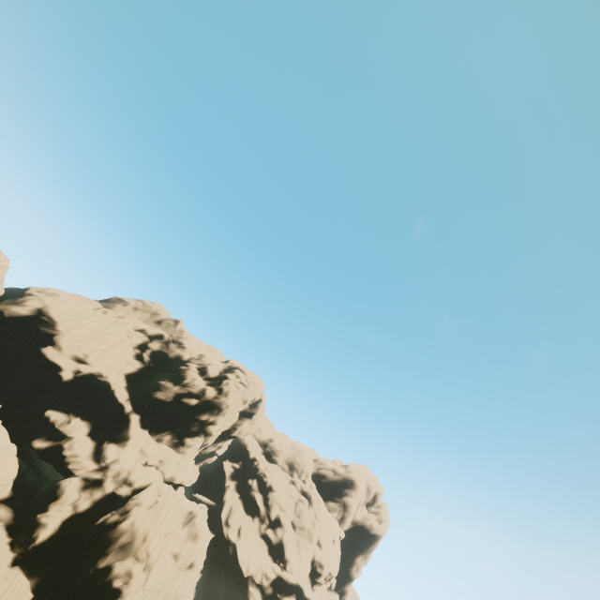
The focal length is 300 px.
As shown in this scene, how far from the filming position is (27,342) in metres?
39.5

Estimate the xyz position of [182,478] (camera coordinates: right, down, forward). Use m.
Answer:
(-15.19, 23.05, 38.72)

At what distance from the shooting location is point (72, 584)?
2930 centimetres

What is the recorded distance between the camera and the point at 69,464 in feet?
107

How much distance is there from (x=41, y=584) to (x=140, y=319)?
1476 inches

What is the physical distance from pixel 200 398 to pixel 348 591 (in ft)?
247

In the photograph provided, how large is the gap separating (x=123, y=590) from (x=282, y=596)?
22360 millimetres

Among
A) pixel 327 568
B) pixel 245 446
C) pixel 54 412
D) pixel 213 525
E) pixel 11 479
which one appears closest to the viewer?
pixel 11 479

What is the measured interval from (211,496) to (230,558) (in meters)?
14.3

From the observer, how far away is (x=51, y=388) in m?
38.2

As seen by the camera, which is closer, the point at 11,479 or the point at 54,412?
the point at 11,479

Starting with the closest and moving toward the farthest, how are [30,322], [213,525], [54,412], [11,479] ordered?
[11,479]
[54,412]
[30,322]
[213,525]

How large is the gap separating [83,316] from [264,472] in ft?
144

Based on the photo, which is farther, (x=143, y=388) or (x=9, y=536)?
(x=143, y=388)

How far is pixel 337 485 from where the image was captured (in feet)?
252

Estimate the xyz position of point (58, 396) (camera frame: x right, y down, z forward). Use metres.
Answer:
(-30.70, 12.22, 38.16)

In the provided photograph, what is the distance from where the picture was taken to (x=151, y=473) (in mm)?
35938

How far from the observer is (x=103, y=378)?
4056 cm

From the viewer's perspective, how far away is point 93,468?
33188mm

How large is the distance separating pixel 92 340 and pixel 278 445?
47535 mm

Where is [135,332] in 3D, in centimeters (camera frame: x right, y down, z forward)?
(-2835, 557, 5169)

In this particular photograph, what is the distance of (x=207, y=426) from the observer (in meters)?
44.6
